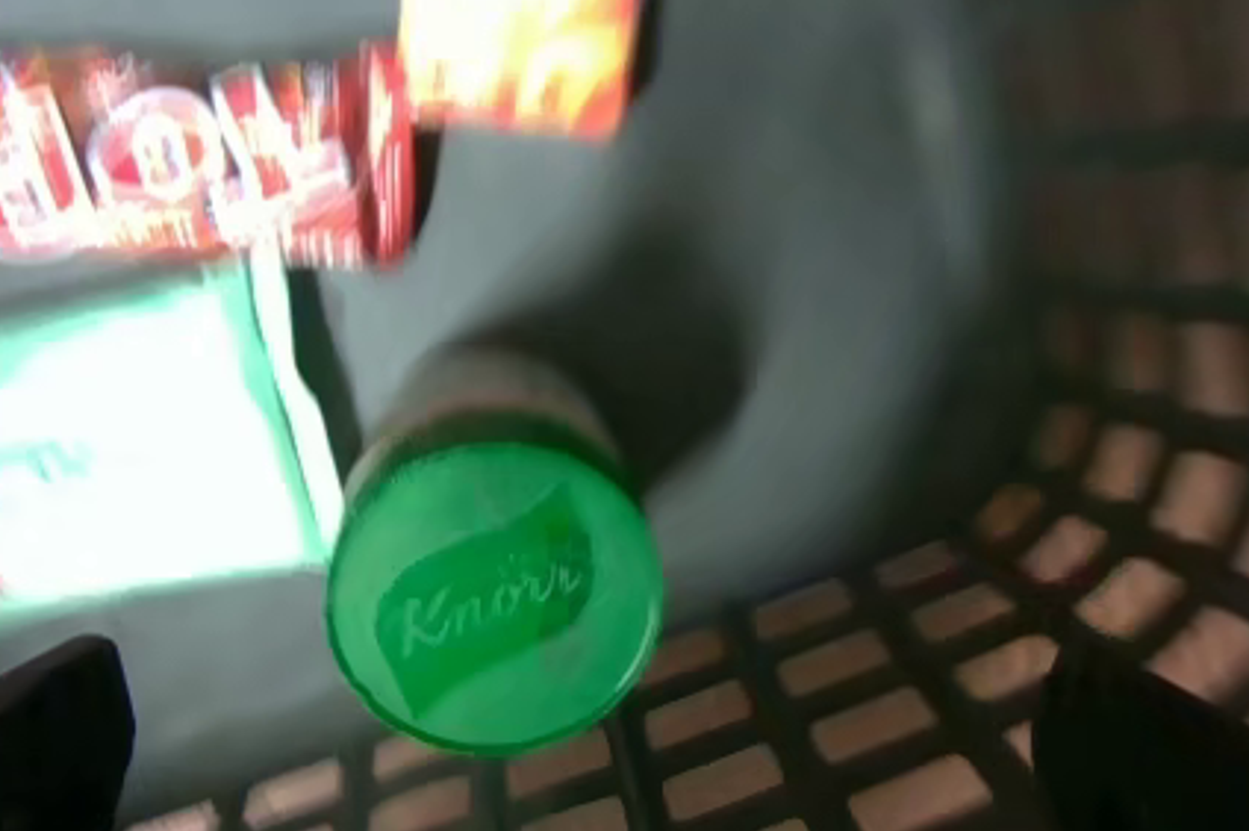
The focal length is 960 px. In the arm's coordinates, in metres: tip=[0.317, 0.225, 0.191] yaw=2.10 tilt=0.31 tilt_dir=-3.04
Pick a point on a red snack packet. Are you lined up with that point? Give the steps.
Red snack packet: at (10, 151)
Where the gripper would land: (510, 455)
Gap right in the picture: about -0.114 m
Gap up in the picture: about 0.056 m
Picture right, in the arm's axes = (cos(yaw), sin(yaw)) = (cos(2.10), sin(2.10)) = (-0.505, 0.863)
Picture up, in the arm's axes = (-sin(yaw), cos(yaw)) = (-0.863, -0.505)
Move = gap right * picture right + gap up * picture up = -0.114 * (-0.505, 0.863) + 0.056 * (-0.863, -0.505) = (0.009, -0.127) m
Goal = tip + move = (0.317, 0.225) + (0.009, -0.127) = (0.326, 0.098) m
Length of the move = sqrt(0.009^2 + (-0.127)^2) = 0.127 m
Lined up (within 0.02 m)? 0.127 >= 0.02, so no
